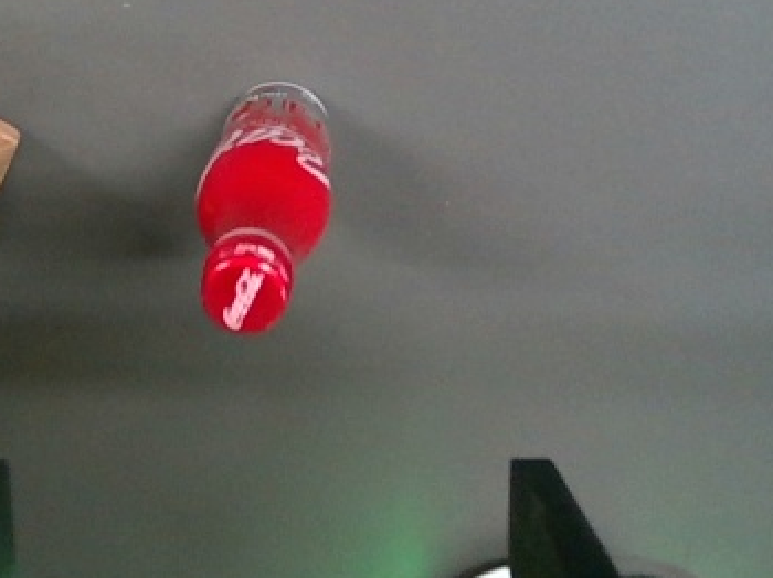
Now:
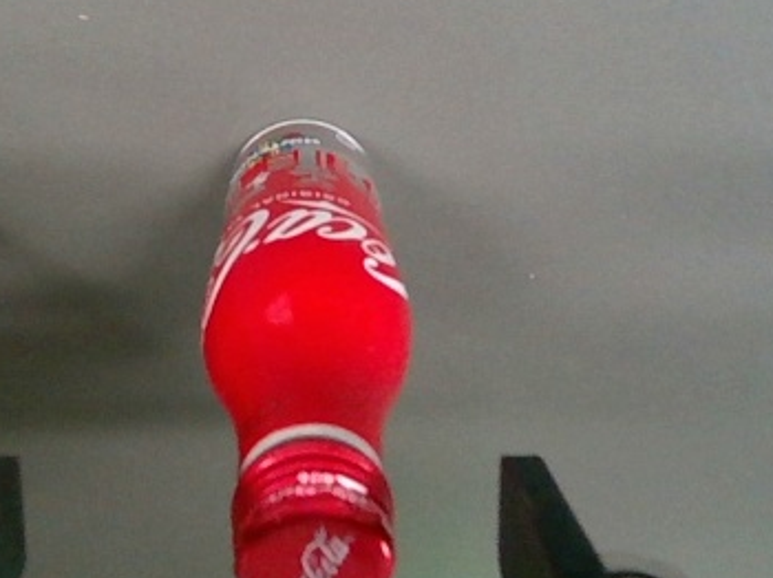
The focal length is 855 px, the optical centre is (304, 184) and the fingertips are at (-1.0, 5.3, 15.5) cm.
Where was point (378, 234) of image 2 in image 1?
[313, 146]
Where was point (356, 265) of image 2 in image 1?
[292, 160]
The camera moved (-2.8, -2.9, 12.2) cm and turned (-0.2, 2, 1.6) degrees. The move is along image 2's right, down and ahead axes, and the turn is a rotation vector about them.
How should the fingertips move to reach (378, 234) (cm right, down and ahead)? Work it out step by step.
Match in image 1: (313, 146)
Lens distortion: small
Corrected for the turn = (313, 146) rotated by (0.2, -2, -1.6) degrees = (282, 143)
Shift in x = 282 - 378 = -96 px
Pixels from centre = 282 - 304 = -22 px
Depth = (focal length × move right - pixels from centre × move ahead) / shift = (855 × (-2.8) - (-22) × 12.2) / (-96) = (-2394 - (-268.4)) / (-96) = -2125.6 / (-96) = 22.1 cm
Right of the camera = (x - centre x) × depth / focal length = (378 - 304) × 22.1 / 855 = 1.9 cm
Down from the camera = (y - centre y) × depth / focal length = (234 - 184) × 22.1 / 855 = 1.3 cm
Offset = (right, down, depth) - fingertips = (1.9, 1.3, 22.1) - (-1.0, 5.3, 15.5) = (2.9, -4.0, 6.6) cm
Is that point where the fingertips would close? no
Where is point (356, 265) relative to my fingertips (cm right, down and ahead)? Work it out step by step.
Match in image 1: (292, 160)
Lens distortion: small
Corrected for the turn = (292, 160) rotated by (0.2, -2, -1.6) degrees = (261, 158)
Shift in y = 158 - 265 = -107 px
Pixels from centre = 158 - 184 = -26 px
Depth = (focal length × move down - pixels from centre × move ahead) / shift = (855 × (-2.9) - (-26) × 12.2) / (-107) = (-2479.5 - (-317.2)) / (-107) = -2162.3 / (-107) = 20.2 cm
Right of the camera = (x - centre x) × depth / focal length = (356 - 304) × 20.2 / 855 = 1.2 cm
Down from the camera = (y - centre y) × depth / focal length = (265 - 184) × 20.2 / 855 = 1.9 cm
Offset = (right, down, depth) - fingertips = (1.2, 1.9, 20.2) - (-1.0, 5.3, 15.5) = (2.2, -3.4, 4.7) cm
Is that point where the fingertips would close? no
